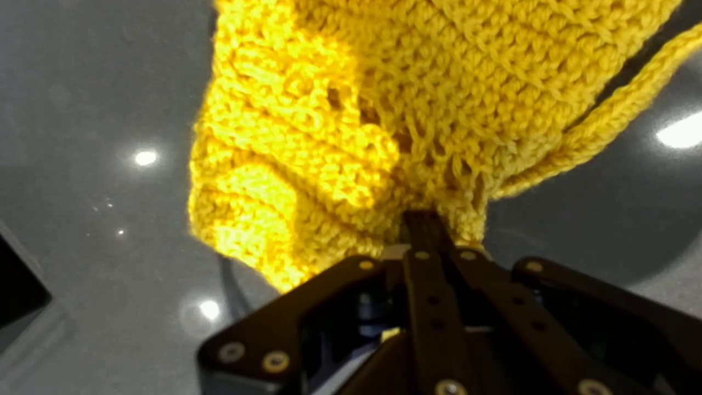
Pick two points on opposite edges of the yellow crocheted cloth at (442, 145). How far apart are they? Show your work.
True span ≈ 16.9 cm
Opposite edges: (194, 145), (604, 145)
Span in pixels = 604 - 194 = 410 px
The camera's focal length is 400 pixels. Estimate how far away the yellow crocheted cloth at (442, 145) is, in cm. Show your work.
Depth = focal length * true span / span in pixels = 400 * 16.9 / 410 = 16.5 cm
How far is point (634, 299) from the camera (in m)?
0.106
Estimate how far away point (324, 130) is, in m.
0.160
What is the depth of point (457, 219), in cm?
15.4
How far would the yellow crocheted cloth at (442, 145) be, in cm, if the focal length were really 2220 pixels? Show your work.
Depth = focal length * true span / span in pixels = 2220 * 16.9 / 410 = 91.5 cm
